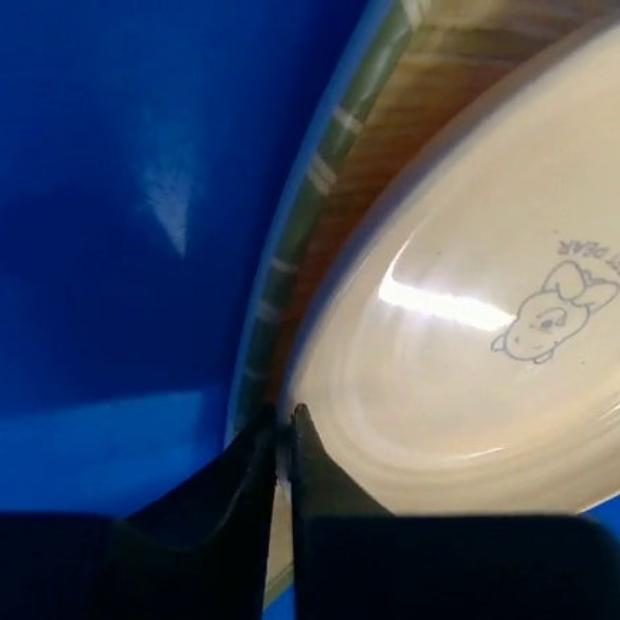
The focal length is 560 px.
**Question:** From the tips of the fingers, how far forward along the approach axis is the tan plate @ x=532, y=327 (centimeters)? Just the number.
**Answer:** 2.7

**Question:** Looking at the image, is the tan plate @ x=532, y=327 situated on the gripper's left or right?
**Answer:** right

